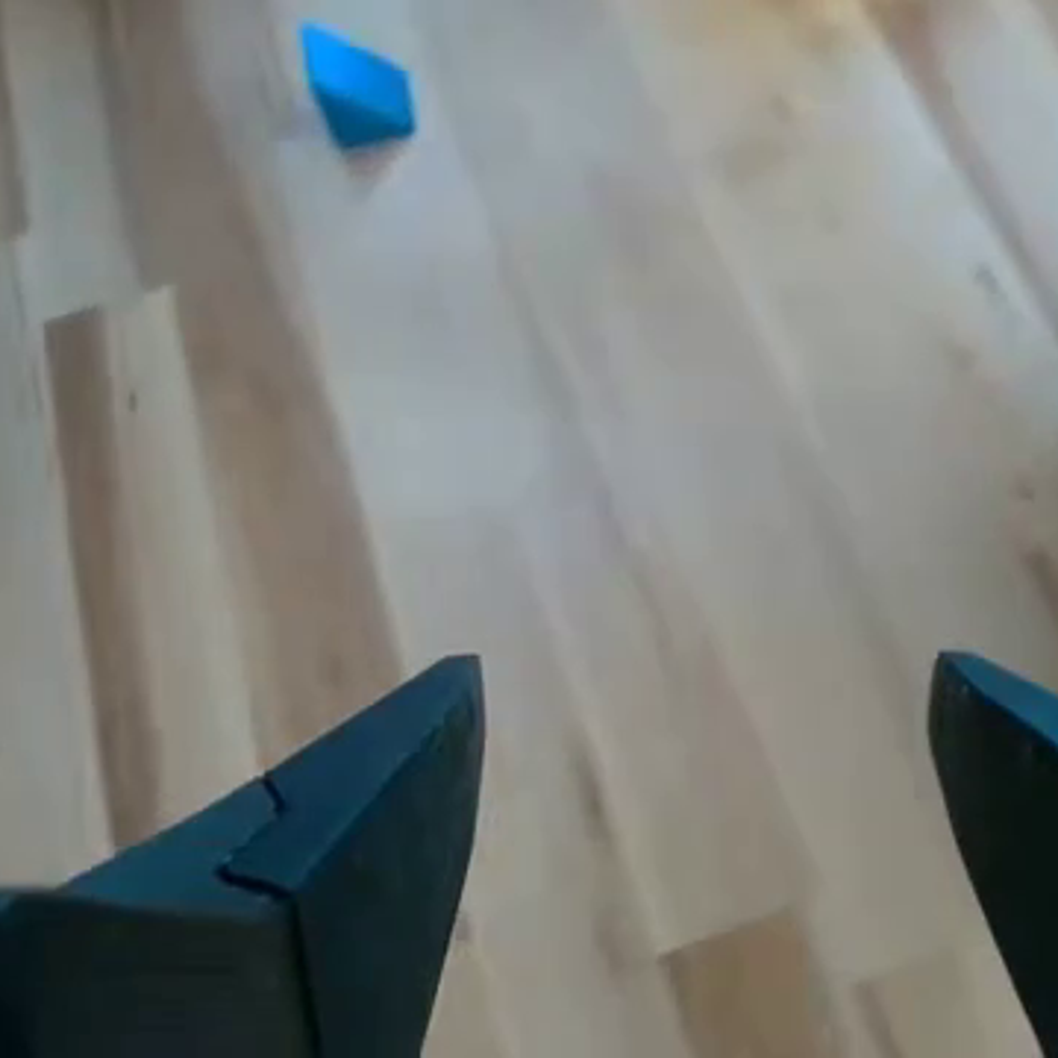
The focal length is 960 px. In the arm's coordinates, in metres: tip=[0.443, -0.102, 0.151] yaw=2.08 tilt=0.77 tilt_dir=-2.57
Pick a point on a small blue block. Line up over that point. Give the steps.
Small blue block: at (357, 83)
Where the gripper would land: (704, 836)
Error right in the picture ≈ -0.111 m
Error up in the picture ≈ 0.245 m
Picture right, in the arm's axes = (cos(yaw), sin(yaw)) = (cos(2.08), sin(2.08)) = (-0.487, 0.873)
Picture up, in the arm's axes = (-sin(yaw), cos(yaw)) = (-0.873, -0.487)
Move = error right · picture right + error up · picture up = -0.111 · (-0.487, 0.873) + 0.245 · (-0.873, -0.487) = (-0.160, -0.216) m
Target = tip + move = (0.443, -0.102) + (-0.160, -0.216) = (0.283, -0.318) m
Distance to move = √((-0.160)² + (-0.216)²) = 0.269 m
Lined up before moving (within 0.02 m)? 0.269 ≥ 0.02, so no
